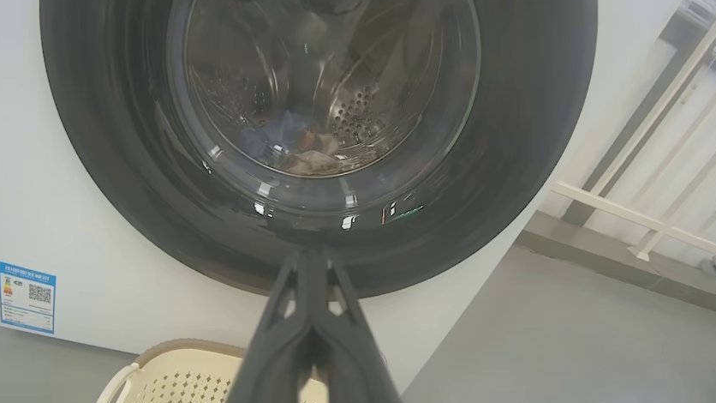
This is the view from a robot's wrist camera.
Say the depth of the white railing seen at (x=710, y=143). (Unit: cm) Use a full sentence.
The range from the camera to the white railing seen at (x=710, y=143) is 129.2 cm.
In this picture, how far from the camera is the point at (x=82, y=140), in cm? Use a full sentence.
The distance from the camera to the point at (x=82, y=140) is 34.9 cm.
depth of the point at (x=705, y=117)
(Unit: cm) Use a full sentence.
The depth of the point at (x=705, y=117) is 121.9 cm.
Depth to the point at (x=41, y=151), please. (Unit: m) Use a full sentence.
The estimated depth of the point at (x=41, y=151) from the camera is 0.389 m.
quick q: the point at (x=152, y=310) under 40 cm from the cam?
No.
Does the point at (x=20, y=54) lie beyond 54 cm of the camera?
No.
